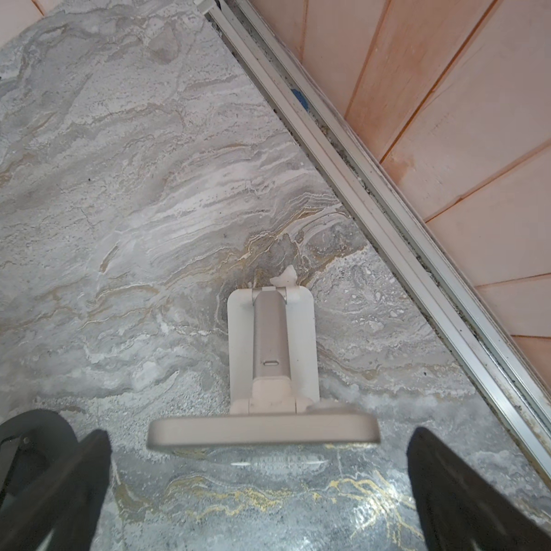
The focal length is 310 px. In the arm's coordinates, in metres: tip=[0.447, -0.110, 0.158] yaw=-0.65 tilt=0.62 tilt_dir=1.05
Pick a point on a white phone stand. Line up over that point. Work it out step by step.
White phone stand: at (272, 348)
Where the gripper would land: (254, 445)
Error right in the image ~ 0.002 m
Error up in the image ~ 0.020 m
Image right, in the arm's axes = (cos(yaw), sin(yaw)) = (cos(-0.65), sin(-0.65)) = (0.796, -0.605)
Image up, in the arm's axes = (-sin(yaw), cos(yaw)) = (0.605, 0.796)
Move = error right * image right + error up * image up = 0.002 * (0.796, -0.605) + 0.020 * (0.605, 0.796) = (0.014, 0.015) m
Goal = tip + move = (0.447, -0.110) + (0.014, 0.015) = (0.461, -0.095) m
Distance to move = sqrt(0.014**2 + 0.015**2) = 0.021 m
Lined up to begin with (within 0.02 m)? 0.021 >= 0.02, so no
